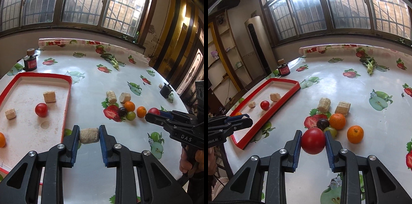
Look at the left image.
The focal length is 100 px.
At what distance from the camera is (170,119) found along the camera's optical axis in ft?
0.462

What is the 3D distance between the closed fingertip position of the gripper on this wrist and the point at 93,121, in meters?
0.111

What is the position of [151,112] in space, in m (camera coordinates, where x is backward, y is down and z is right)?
(-0.186, 0.022, 0.107)

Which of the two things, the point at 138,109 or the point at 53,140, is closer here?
the point at 53,140

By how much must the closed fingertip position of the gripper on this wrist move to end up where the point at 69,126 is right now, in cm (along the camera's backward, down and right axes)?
(-8.0, 2.1, -5.7)

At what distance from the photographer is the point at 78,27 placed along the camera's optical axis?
3.454ft

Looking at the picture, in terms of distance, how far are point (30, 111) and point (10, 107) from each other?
7.0cm

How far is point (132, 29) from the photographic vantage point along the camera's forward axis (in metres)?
1.249

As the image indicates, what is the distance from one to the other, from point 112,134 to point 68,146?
165mm

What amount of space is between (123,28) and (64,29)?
3.072ft

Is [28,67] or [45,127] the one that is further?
[28,67]

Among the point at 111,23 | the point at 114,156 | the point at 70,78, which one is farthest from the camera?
the point at 111,23

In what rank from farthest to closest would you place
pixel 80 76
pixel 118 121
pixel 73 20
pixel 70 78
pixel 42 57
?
pixel 73 20
pixel 42 57
pixel 80 76
pixel 70 78
pixel 118 121

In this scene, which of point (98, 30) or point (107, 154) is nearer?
point (107, 154)

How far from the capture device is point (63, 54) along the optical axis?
1.577 ft

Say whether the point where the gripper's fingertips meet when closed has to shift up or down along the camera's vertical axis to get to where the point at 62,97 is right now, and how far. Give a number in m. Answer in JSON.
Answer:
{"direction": "up", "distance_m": 0.050}

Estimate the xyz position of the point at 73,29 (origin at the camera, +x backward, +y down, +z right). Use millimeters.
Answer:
(-1005, -992, -357)

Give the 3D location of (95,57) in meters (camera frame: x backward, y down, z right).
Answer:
(-0.556, -0.275, -0.032)

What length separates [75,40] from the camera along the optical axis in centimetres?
48.3

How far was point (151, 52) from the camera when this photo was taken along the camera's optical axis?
4.379ft

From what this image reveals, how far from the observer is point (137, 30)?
3.778 feet

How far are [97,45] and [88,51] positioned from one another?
78 mm

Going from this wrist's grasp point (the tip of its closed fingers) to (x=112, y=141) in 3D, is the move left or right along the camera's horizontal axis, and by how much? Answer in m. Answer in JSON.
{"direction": "right", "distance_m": 0.030}

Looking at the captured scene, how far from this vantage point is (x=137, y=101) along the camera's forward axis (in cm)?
35.5

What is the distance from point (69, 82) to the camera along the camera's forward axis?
297 millimetres

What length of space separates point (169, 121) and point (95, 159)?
160 mm

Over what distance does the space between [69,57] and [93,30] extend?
0.944 m
